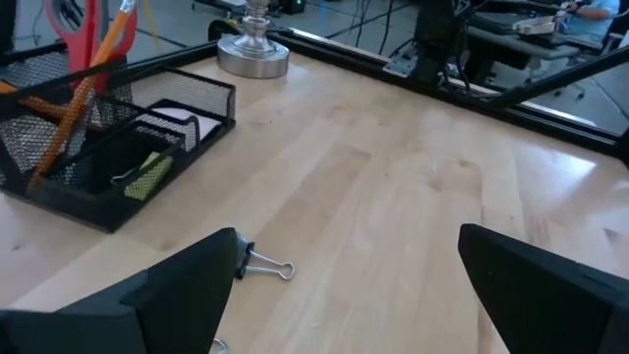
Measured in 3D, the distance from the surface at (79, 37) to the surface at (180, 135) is 10.5cm.
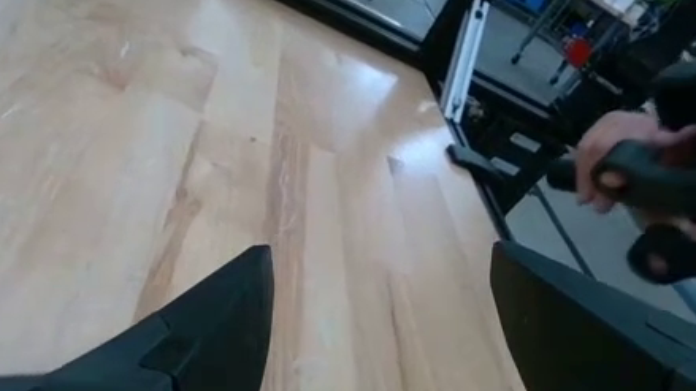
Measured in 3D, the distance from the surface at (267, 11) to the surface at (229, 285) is 47.7cm.
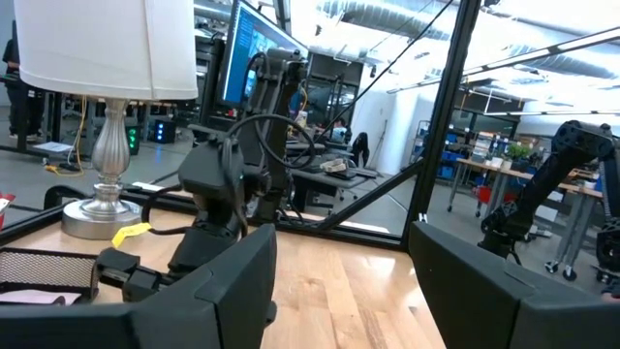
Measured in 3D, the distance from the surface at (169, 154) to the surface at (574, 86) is 619.0cm.
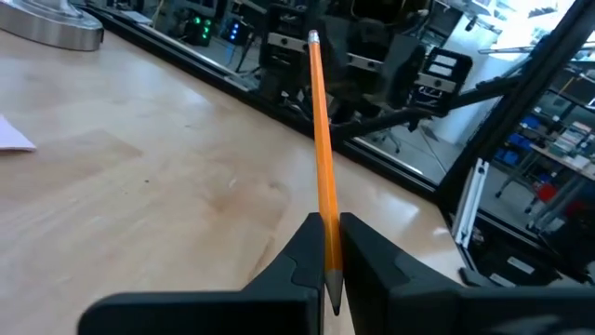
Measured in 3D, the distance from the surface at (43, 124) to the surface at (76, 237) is 13.4cm.
